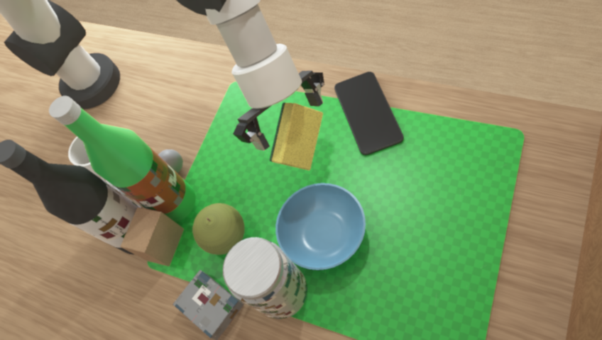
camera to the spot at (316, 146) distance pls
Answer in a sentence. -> The camera is 0.810 m from the spot at (316, 146).
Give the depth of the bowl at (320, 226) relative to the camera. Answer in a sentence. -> It's roughly 0.741 m from the lens.
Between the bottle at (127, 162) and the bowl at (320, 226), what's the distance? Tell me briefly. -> Roughly 0.299 m in a straight line.
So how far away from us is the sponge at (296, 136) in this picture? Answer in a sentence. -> The sponge at (296, 136) sits about 0.679 m away.
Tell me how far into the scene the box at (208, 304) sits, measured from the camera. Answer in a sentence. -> The camera is 0.699 m from the box at (208, 304).
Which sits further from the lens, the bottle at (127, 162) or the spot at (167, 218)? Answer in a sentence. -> The spot at (167, 218) is further away.
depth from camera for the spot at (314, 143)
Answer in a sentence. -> That's 0.702 m.
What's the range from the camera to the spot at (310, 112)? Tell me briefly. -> 0.689 m from the camera.
